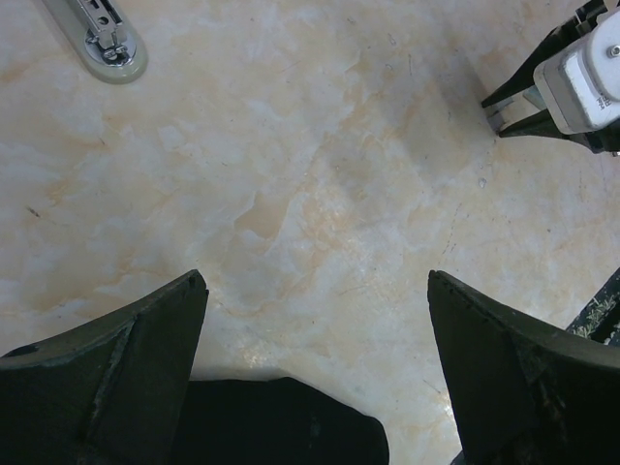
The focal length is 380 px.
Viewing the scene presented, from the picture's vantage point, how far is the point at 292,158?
0.274 meters

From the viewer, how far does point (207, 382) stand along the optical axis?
0.227 meters

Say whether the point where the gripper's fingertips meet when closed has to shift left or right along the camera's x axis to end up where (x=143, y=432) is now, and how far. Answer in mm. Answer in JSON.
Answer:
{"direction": "left", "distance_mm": 45}

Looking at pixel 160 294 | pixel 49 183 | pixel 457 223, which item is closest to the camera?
pixel 160 294

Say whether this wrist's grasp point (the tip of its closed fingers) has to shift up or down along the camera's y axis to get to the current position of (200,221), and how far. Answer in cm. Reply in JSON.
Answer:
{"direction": "up", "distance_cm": 2.7}

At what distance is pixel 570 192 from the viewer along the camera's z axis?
376mm

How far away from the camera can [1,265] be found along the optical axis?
20.8 cm

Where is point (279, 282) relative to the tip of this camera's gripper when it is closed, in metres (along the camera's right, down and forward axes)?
(-0.025, 0.015, 0.113)

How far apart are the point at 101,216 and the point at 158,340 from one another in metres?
0.154

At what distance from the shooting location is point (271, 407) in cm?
23.6

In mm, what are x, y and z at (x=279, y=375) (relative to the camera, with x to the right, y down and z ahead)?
(-24, 97, 257)

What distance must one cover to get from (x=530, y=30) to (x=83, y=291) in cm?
45.5

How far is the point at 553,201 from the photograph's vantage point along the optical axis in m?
0.367

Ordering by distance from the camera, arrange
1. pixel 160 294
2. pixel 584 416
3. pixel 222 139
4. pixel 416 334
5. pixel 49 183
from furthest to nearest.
pixel 416 334 → pixel 222 139 → pixel 49 183 → pixel 160 294 → pixel 584 416

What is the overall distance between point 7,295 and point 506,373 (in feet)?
0.808

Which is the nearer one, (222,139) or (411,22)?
(222,139)

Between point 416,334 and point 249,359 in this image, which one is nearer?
point 249,359

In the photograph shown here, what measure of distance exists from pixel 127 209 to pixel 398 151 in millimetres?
205

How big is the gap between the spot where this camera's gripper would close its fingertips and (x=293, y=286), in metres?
0.119

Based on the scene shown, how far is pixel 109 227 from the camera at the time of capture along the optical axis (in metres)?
0.229

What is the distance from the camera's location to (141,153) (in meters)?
0.239

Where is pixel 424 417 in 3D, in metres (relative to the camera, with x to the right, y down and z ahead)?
(0.086, 0.143, 0.293)

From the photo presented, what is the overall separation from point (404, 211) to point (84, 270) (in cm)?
22.7

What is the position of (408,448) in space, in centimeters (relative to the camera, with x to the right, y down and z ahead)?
(7.1, 16.3, 28.5)

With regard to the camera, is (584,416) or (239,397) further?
(239,397)

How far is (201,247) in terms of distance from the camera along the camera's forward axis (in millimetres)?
246
